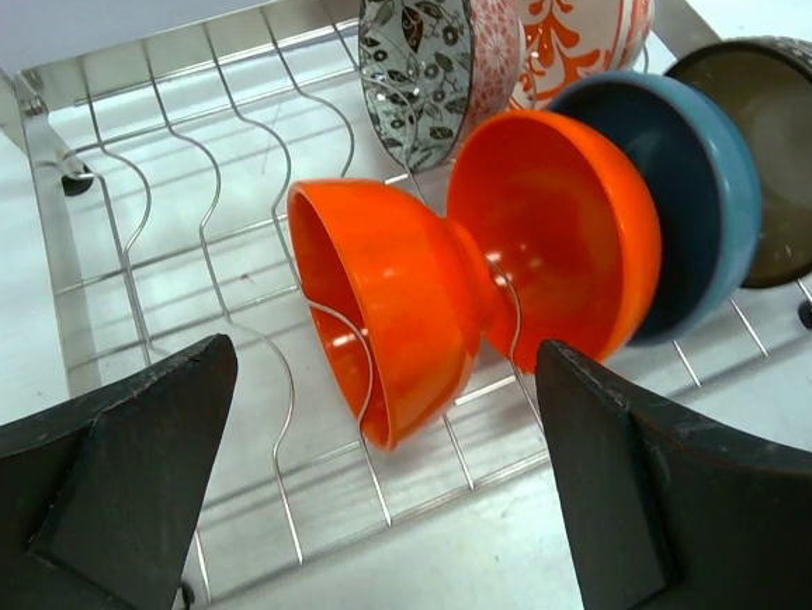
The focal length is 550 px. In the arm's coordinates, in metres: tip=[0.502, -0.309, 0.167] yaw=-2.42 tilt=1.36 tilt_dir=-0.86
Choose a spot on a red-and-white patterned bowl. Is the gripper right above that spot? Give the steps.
Red-and-white patterned bowl: pixel (582, 4)
Going straight down, the gripper lands at: (383, 379)
Error right in the image ≈ 0.110 m
Error up in the image ≈ 0.236 m
Image right, in the arm's axes = (cos(yaw), sin(yaw)) = (cos(-2.42), sin(-2.42)) = (-0.751, -0.661)
Image up, in the arm's axes = (-sin(yaw), cos(yaw)) = (0.661, -0.751)
Move = error right · image right + error up · image up = 0.110 · (-0.751, -0.661) + 0.236 · (0.661, -0.751) = (0.073, -0.250) m
Target = tip + move = (0.502, -0.309) + (0.073, -0.250) = (0.575, -0.559) m
Distance to move = √(0.073² + (-0.250)²) = 0.260 m
Lined up (within 0.02 m)? 0.260 ≥ 0.02, so no
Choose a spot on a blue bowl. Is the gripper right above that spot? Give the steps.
Blue bowl: pixel (701, 215)
Going straight down, the gripper lands at: (383, 379)
Error right in the image ≈ 0.113 m
Error up in the image ≈ 0.059 m
Image right, in the arm's axes = (cos(yaw), sin(yaw)) = (cos(-2.42), sin(-2.42)) = (-0.751, -0.661)
Image up, in the arm's axes = (-sin(yaw), cos(yaw)) = (0.661, -0.751)
Move = error right · image right + error up · image up = 0.113 · (-0.751, -0.661) + 0.059 · (0.661, -0.751) = (-0.046, -0.119) m
Target = tip + move = (0.502, -0.309) + (-0.046, -0.119) = (0.456, -0.428) m
Distance to move = √((-0.046)² + (-0.119)²) = 0.128 m
Lined up (within 0.02 m)? 0.128 ≥ 0.02, so no
